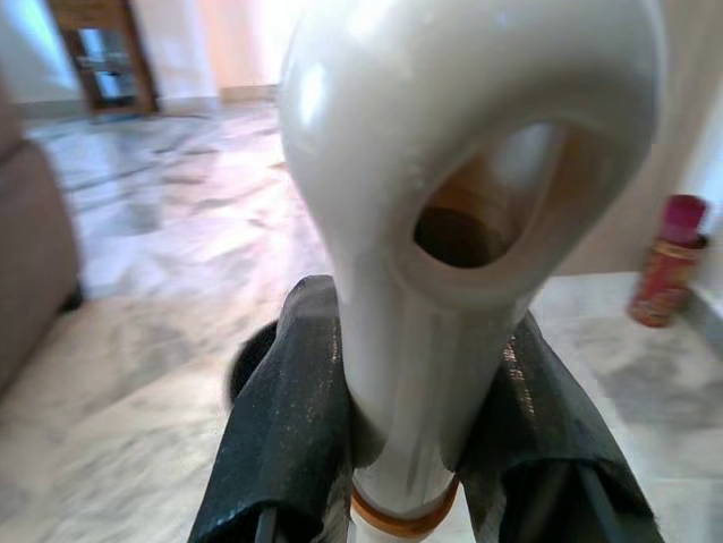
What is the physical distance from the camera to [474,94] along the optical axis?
0.053m

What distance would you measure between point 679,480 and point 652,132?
99.7 cm

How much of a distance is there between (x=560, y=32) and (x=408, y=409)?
1.94 inches

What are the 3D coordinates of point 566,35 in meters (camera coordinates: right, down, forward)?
(0.023, -0.027, 0.052)

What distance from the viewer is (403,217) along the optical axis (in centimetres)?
6.0

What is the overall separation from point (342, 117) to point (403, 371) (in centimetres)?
3.2

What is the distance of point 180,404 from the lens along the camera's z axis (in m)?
0.972

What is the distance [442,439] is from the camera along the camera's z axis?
0.066 m

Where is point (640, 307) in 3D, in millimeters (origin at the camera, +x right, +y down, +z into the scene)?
(672, 87, 1095)

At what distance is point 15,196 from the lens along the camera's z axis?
36.68 inches

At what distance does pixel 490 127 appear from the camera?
0.182 feet

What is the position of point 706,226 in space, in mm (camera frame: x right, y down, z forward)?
(784, -103, 1032)

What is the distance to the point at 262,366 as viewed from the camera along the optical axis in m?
0.068

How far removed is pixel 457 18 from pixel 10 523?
112.0 centimetres

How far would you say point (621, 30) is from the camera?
0.175 feet

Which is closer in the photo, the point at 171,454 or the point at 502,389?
the point at 502,389

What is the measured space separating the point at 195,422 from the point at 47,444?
0.295m

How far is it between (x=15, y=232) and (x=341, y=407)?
1114 millimetres

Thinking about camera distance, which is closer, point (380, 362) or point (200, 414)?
point (380, 362)

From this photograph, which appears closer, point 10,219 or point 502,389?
point 502,389

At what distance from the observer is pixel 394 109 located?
0.178 ft
